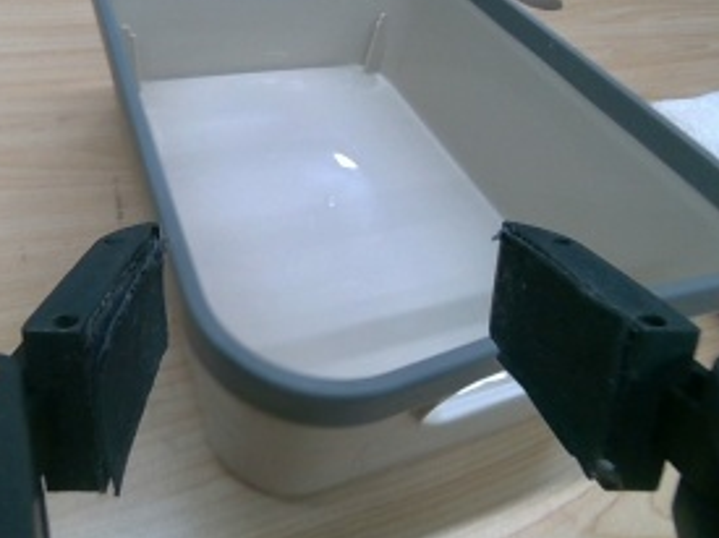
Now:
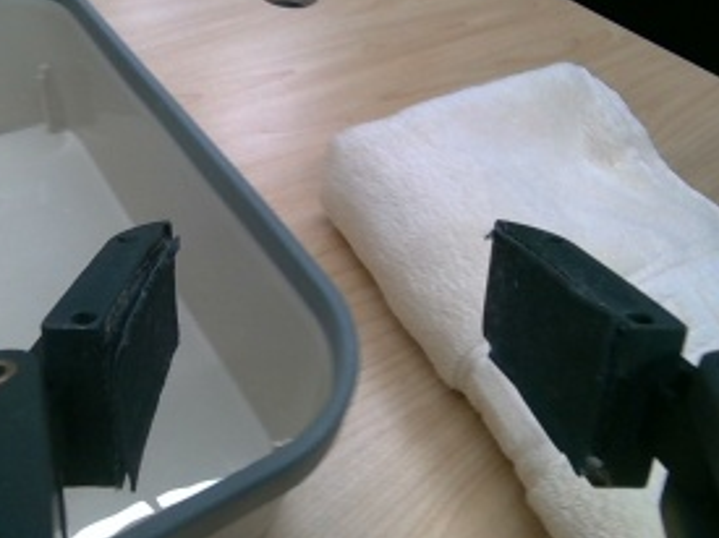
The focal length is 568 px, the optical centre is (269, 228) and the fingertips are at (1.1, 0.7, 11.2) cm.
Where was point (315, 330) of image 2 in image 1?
out of view
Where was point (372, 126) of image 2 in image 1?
[679, 102]
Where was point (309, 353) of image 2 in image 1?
[707, 239]
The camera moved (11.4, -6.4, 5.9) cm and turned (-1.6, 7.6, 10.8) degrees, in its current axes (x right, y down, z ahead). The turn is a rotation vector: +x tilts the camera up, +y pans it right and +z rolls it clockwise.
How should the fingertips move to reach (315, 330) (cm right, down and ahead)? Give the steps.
In image 1: out of view, so can't triangulate
Depth ≈ 15.6 cm
Right of the camera = (x − centre x) × depth ÷ focal length = (315 − 269) × 15.6 ÷ 568 = 1.3 cm
Down from the camera = (y − centre y) × depth ÷ focal length = (330 − 228) × 15.6 ÷ 568 = 2.8 cm
Offset = (right, down, depth) − fingertips = (1.3, 2.8, 15.6) − (1.1, 0.7, 11.2) = (0.2, 2.1, 4.4) cm
If I closed now, would that point be between the fingertips? no
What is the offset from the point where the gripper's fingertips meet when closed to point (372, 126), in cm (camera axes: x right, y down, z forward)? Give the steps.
In image 1: (679, 102)
Lens distortion: small
Without the rotation = (679, 102) rotated by (1.6, -7.6, -10.8) degrees = (548, 33)
Shift in x = 548 − 372 = 176 px
Pixels from centre = 548 − 269 = 279 px
Depth = (focal length × move right − pixels from centre × move ahead) ÷ shift = (568 × 11.4 − 279 × 5.9) ÷ 176 = (6475.2 − 1646.1) ÷ 176 = 4829.1 ÷ 176 = 27.4 cm
Right of the camera = (x − centre x) × depth ÷ focal length = (372 − 269) × 27.4 ÷ 568 = 5.0 cm
Down from the camera = (y − centre y) × depth ÷ focal length = (126 − 228) × 27.4 ÷ 568 = -4.9 cm
Offset = (right, down, depth) − fingertips = (5.0, -4.9, 27.4) − (1.1, 0.7, 11.2) = (3.9, -5.6, 16.2) cm
If I closed now, would that point be between the fingertips? no
